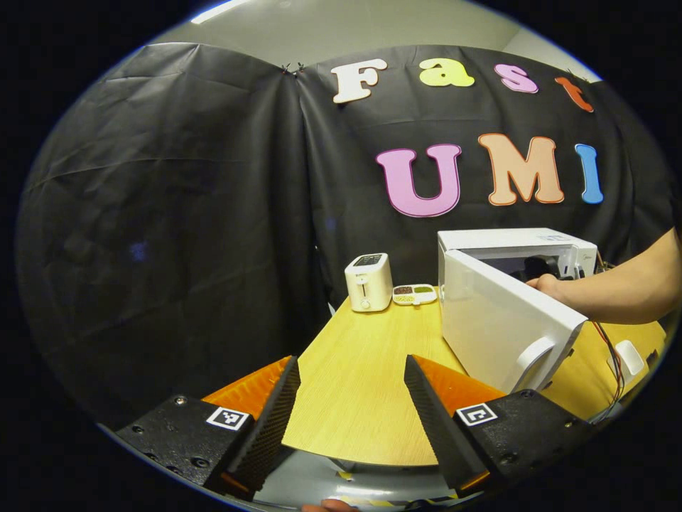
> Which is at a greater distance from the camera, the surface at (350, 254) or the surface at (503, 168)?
The surface at (350, 254)
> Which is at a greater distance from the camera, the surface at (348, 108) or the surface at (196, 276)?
The surface at (348, 108)
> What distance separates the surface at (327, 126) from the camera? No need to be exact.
851 mm
